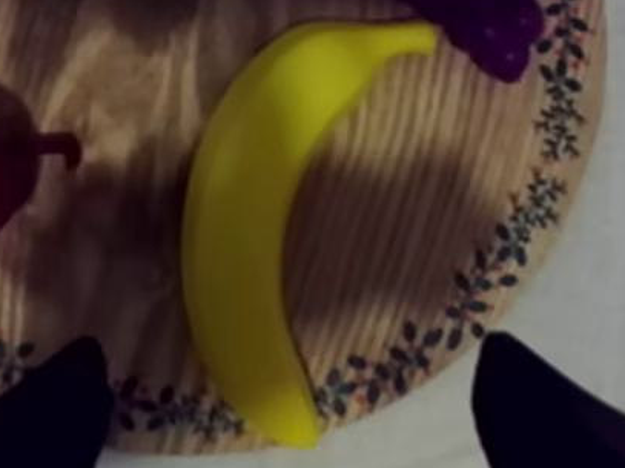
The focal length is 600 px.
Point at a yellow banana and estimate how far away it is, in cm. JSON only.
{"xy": [243, 220], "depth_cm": 16.8}
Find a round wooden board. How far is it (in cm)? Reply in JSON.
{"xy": [396, 220], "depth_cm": 20.9}
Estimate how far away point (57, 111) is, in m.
0.181
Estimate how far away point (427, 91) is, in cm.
20.3
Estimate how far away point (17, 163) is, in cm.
16.3
